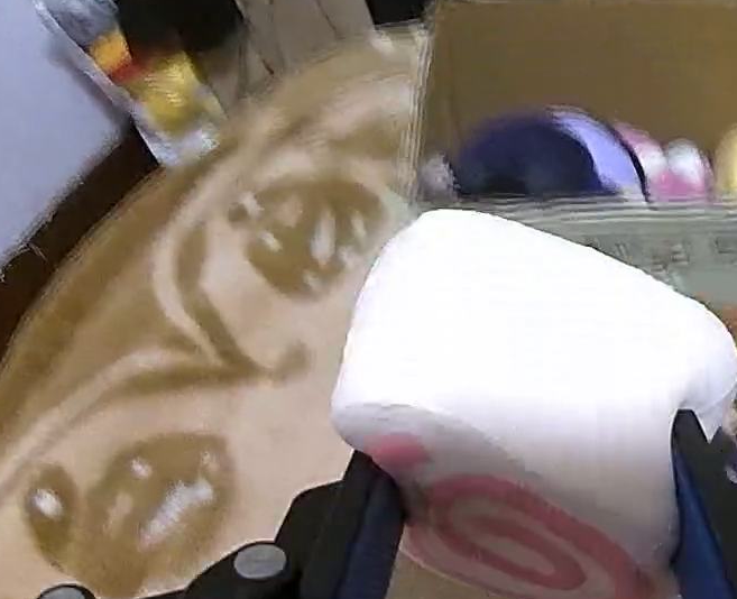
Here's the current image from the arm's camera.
(1) which of point (540, 294) and point (706, 572) does the camera see from farther away
(A) point (706, 572)
(B) point (540, 294)
Solution: B
(2) how far is it point (706, 572) to point (125, 66)
(A) 111cm
(B) 240cm
(C) 51cm
Solution: A
(3) Could you work out the distance between point (252, 324) and point (540, 294)?
(A) 26cm
(B) 12cm
(C) 8cm
(D) 18cm
Solution: A
(4) How far away does point (125, 66) sit from the point where this was shot?
(A) 167cm
(B) 62cm
(C) 101cm
Solution: C
(5) Would point (283, 228) be more than 20cm from the camera in this shot?
(A) No
(B) Yes
Solution: B
(6) Could you figure out which of point (634, 328) and point (252, 324) is farther away?
(A) point (634, 328)
(B) point (252, 324)
Solution: B
(7) Where along the depth axis is point (679, 441), counting from the camera?
(A) 10cm
(B) 7cm
(C) 3cm
(D) 4cm
Solution: A
